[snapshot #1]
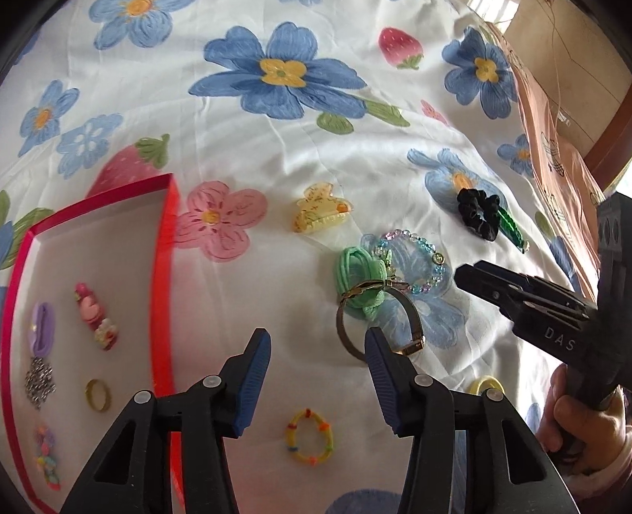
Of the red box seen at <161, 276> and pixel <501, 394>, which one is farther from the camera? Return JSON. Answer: {"value": "red box seen at <161, 276>"}
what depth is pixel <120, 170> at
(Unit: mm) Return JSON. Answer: {"value_mm": 194}
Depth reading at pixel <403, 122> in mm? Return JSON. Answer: {"value_mm": 345}
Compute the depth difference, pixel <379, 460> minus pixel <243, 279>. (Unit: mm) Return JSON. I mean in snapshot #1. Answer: {"value_mm": -57}
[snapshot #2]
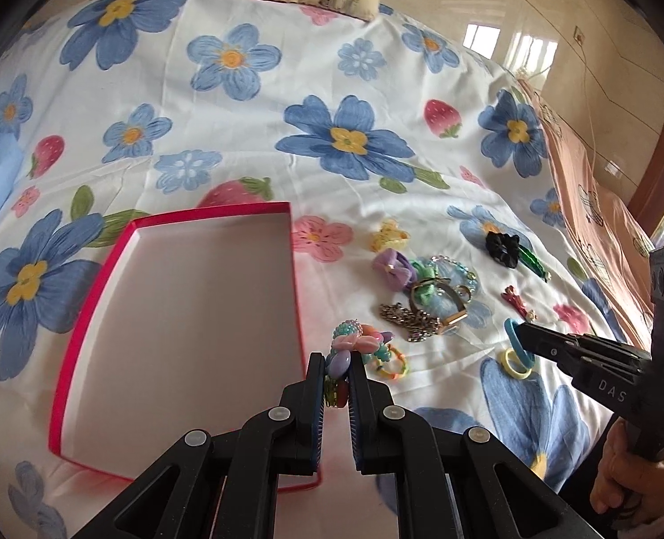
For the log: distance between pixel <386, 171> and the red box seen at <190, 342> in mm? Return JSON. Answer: {"value_mm": 432}
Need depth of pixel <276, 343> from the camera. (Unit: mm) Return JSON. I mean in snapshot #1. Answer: {"value_mm": 147}
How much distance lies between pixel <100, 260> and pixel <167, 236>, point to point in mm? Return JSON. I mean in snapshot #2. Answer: {"value_mm": 96}
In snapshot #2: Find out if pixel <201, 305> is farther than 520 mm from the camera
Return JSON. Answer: {"value": false}
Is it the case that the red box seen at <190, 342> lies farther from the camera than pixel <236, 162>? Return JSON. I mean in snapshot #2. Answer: {"value": false}
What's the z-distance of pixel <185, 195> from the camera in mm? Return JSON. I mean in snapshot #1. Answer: {"value_mm": 192}
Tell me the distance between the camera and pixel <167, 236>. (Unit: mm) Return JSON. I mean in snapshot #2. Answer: {"value_mm": 295}
